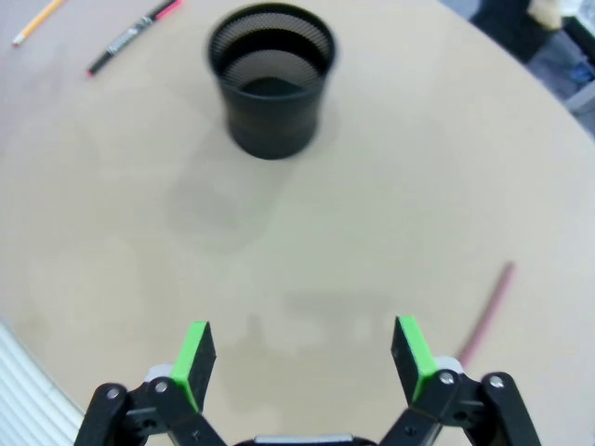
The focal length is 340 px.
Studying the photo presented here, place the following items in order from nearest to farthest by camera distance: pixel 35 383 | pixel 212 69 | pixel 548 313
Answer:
pixel 212 69
pixel 35 383
pixel 548 313

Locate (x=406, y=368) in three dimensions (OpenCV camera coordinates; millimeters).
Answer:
(41, 52, 116)

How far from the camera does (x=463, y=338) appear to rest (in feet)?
0.87

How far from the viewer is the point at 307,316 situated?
260 millimetres

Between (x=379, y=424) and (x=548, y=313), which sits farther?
(x=548, y=313)

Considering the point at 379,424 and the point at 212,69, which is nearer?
the point at 212,69

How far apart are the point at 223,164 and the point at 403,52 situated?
0.721ft

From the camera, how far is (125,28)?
0.29 m

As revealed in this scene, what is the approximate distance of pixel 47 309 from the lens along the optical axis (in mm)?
244

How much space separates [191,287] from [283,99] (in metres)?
0.16

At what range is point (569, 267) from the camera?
0.927 feet

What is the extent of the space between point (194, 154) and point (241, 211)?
65 millimetres

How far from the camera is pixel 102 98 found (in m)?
0.28

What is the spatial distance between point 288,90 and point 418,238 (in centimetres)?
17.0

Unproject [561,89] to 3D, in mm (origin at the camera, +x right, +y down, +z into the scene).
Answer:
(1589, -854, 1455)

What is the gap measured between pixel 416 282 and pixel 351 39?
0.25 metres

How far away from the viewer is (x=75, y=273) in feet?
0.83

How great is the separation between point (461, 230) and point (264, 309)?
0.18 meters

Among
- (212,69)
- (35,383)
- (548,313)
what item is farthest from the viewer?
(548,313)

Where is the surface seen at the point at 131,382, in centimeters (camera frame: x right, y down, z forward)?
(-14.0, 12.7, 24.2)

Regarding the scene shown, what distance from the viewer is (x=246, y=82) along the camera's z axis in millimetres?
274

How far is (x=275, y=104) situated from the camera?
7.46 inches

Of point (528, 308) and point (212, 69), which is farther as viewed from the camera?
point (528, 308)
